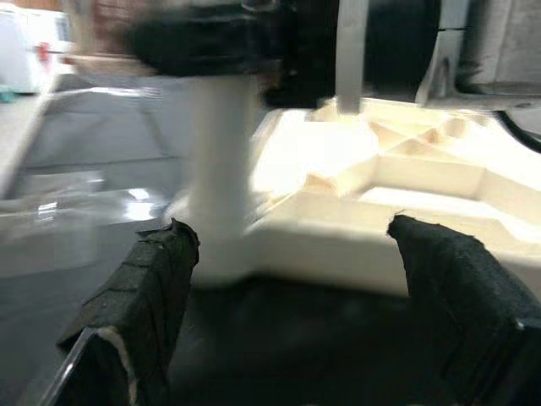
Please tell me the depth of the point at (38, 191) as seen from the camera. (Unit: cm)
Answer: 28.4 centimetres.
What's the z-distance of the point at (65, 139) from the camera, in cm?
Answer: 39.7 centimetres.
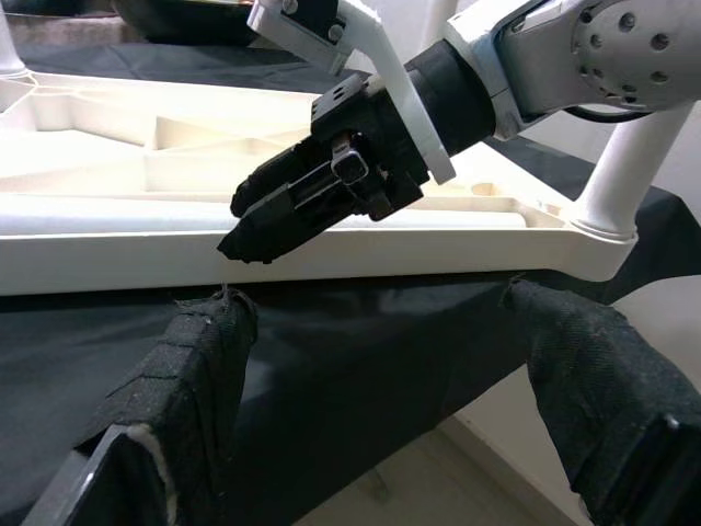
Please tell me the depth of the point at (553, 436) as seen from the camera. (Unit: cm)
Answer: 8.2 centimetres.
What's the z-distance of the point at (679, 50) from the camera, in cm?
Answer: 15.2 centimetres.
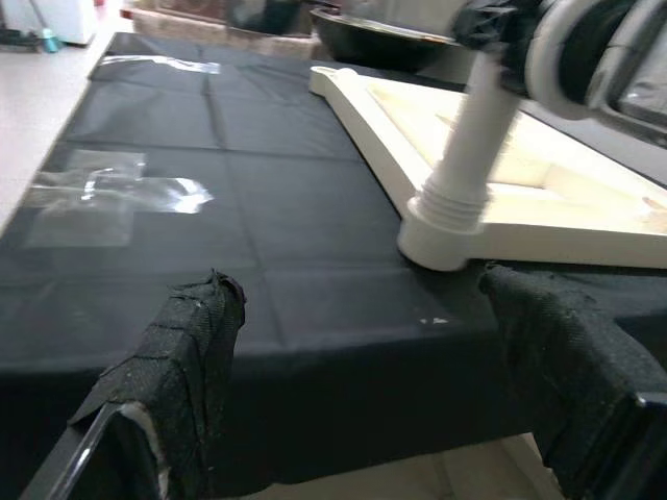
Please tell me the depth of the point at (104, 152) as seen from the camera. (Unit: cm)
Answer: 37.2 centimetres.
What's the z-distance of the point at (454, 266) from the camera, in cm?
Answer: 31.9 centimetres.
